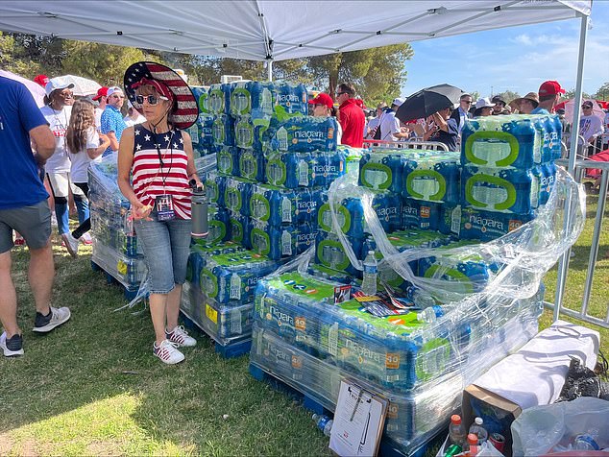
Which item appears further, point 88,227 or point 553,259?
point 88,227

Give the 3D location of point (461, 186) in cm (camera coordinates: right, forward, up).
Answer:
(105, 313, 28)

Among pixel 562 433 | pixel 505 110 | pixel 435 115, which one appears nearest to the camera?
pixel 562 433

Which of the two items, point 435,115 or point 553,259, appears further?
point 435,115

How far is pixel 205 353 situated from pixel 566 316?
3101 mm

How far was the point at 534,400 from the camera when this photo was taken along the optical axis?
2506mm

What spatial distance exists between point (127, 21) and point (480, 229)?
4.53 meters

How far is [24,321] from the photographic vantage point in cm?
423

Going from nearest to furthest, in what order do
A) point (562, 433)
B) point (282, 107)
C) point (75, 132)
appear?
1. point (562, 433)
2. point (282, 107)
3. point (75, 132)

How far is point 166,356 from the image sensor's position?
136 inches

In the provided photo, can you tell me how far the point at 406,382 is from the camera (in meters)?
2.37

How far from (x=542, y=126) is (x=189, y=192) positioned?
2.44 metres

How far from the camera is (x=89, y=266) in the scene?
5621 millimetres

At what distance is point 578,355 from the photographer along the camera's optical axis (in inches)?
117

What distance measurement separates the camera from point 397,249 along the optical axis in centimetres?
302

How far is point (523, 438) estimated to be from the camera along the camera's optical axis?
2.14 meters

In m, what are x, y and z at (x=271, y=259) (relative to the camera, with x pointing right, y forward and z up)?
(-0.27, 3.86, -0.26)

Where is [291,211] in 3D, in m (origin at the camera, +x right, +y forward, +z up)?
(-0.11, 3.79, 0.14)

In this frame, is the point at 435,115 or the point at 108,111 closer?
the point at 108,111

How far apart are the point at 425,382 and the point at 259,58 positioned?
17.8ft

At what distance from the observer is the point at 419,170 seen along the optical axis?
130 inches

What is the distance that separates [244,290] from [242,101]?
1622mm

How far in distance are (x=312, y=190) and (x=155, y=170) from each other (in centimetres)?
128
